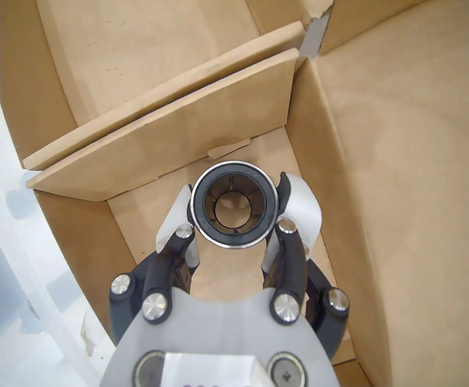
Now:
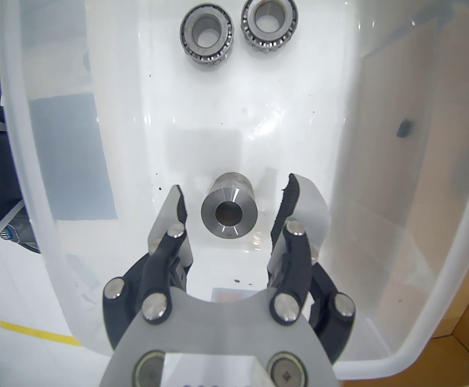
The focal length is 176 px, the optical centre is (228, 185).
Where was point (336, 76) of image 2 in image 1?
hidden
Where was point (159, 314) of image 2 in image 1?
on the gripper
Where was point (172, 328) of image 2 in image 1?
on the gripper
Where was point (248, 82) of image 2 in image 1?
hidden
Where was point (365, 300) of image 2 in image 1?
hidden
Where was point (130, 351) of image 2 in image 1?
on the gripper
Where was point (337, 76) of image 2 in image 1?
hidden
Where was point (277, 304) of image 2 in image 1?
on the gripper
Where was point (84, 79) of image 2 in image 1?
out of view
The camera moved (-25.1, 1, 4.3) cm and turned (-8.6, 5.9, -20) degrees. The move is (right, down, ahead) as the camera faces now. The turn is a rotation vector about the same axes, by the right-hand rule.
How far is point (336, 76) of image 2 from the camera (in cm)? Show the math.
Same point in image 1: hidden, so can't triangulate
Depth ≈ 12.9 cm
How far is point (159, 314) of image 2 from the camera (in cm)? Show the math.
Same point in image 1: it moves with the camera, so can't triangulate
Depth ≈ 5.4 cm
